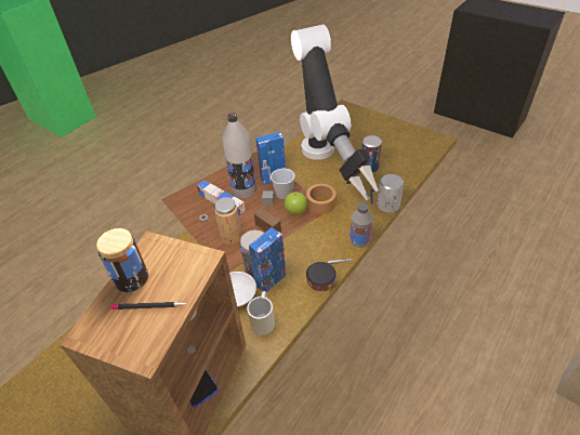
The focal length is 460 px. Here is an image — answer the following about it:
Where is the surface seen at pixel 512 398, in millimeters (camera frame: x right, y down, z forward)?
(930, 758, 1984)

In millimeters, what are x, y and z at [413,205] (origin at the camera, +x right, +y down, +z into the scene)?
(743, -76, 2797)

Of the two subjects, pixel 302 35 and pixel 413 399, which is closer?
pixel 302 35

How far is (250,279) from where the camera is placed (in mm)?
1334

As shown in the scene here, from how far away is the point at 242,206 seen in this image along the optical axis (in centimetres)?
153.8

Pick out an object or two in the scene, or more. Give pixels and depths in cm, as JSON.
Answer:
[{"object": "can", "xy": [320, 276], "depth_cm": 131.7}, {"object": "bottle", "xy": [238, 158], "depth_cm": 147.8}, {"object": "jar", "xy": [122, 260], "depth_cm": 81.5}, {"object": "block", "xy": [266, 221], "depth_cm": 145.1}]

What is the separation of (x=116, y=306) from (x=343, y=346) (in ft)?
4.951

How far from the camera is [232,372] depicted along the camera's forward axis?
1.156 m

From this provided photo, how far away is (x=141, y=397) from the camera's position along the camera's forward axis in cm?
86.0

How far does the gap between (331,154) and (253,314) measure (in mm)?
740

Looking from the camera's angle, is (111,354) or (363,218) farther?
(363,218)

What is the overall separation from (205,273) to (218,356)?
0.366m

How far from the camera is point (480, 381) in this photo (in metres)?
2.040

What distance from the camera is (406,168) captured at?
1675 mm

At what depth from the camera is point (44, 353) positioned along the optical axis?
1.227m

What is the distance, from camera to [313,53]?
147.7 cm

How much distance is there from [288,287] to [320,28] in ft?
2.715

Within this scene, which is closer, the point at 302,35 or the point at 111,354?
the point at 111,354
